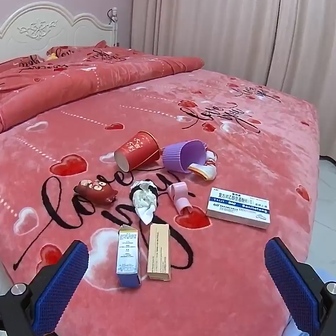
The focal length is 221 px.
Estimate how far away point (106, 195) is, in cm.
36.4
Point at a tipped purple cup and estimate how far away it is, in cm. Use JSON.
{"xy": [182, 155], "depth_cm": 43.9}
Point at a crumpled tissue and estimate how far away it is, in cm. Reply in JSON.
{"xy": [145, 201], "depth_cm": 36.0}
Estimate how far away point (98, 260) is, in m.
0.282
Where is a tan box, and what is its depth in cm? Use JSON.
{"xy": [160, 252], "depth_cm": 28.5}
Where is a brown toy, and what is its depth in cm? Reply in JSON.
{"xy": [95, 191], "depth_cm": 36.1}
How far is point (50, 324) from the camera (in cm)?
6.1
